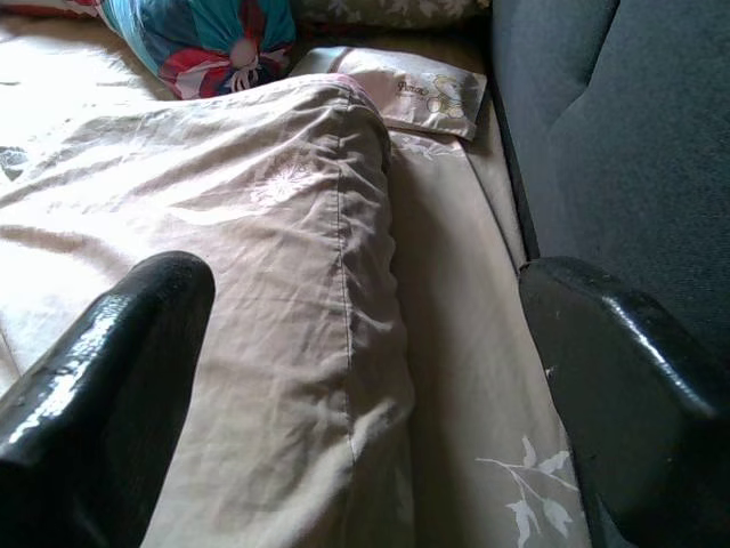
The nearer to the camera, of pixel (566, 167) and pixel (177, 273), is pixel (177, 273).
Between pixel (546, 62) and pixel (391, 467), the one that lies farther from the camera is pixel (546, 62).
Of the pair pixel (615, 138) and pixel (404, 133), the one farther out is pixel (404, 133).
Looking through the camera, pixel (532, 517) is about 12.7 inches away.
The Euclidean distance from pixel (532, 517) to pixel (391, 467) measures 4.7 inches.
